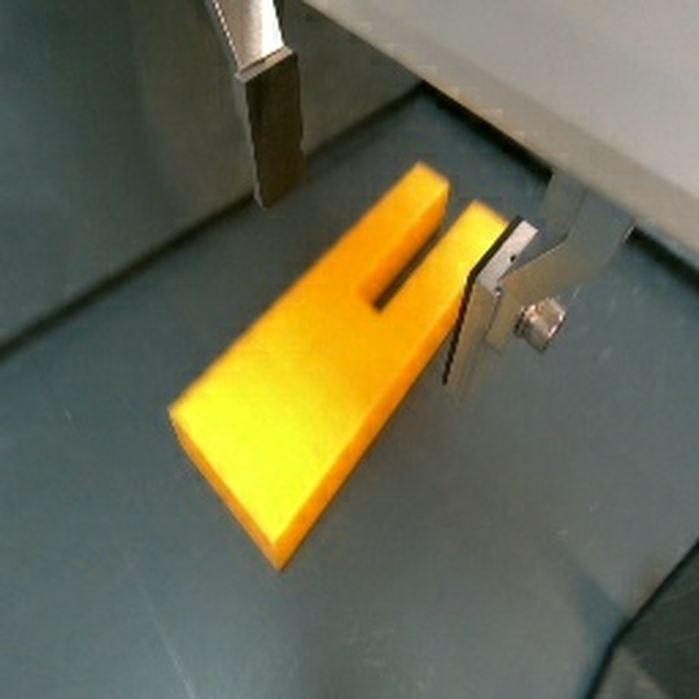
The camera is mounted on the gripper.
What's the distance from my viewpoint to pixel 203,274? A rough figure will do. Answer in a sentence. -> Its depth is about 0.20 meters.
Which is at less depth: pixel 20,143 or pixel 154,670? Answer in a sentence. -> That's pixel 154,670.
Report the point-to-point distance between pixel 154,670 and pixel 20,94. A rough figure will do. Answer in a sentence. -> The distance is about 0.17 meters.
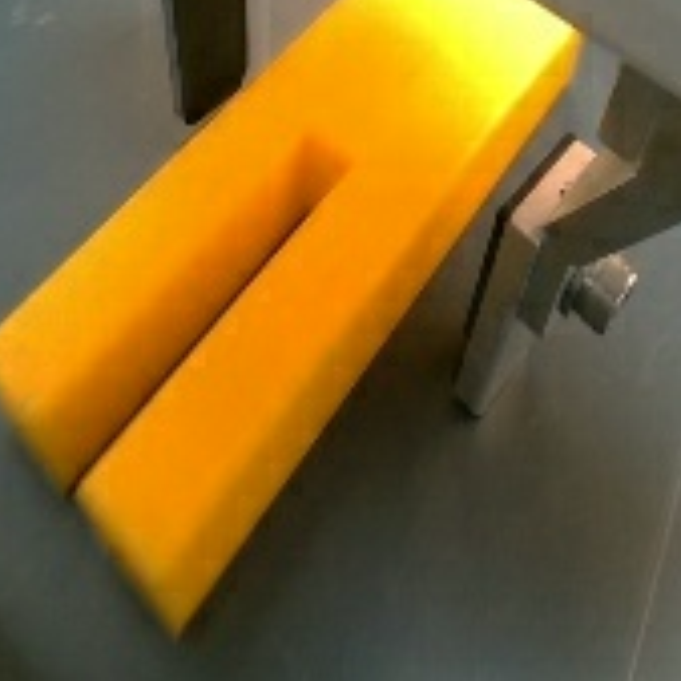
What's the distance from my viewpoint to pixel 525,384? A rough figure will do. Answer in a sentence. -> Its depth is about 0.14 meters.
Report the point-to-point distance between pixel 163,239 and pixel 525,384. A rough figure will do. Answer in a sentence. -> The distance is about 0.08 meters.
